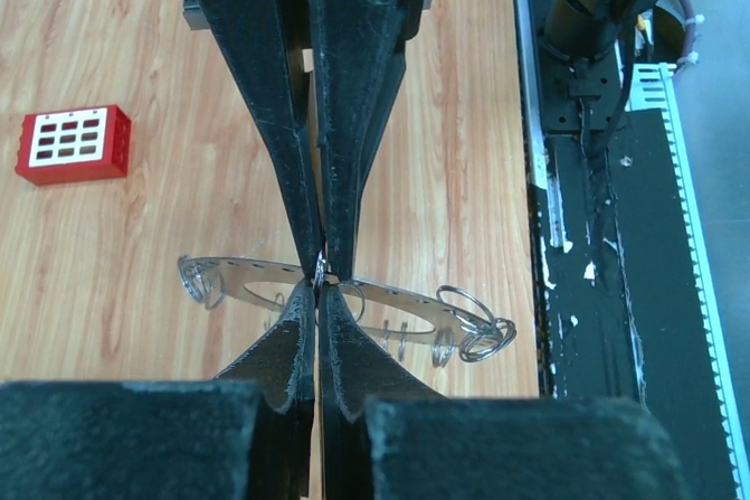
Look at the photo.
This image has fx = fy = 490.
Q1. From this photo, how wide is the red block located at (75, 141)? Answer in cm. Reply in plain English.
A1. A grasp on the red block located at (75, 141) requires a jaw opening of about 6.9 centimetres.

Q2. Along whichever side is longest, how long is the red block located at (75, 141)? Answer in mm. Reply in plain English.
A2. At full length, the red block located at (75, 141) measures close to 103 millimetres.

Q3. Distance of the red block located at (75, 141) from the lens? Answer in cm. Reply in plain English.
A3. The distance between the lens and the red block located at (75, 141) is 45.4 centimetres.

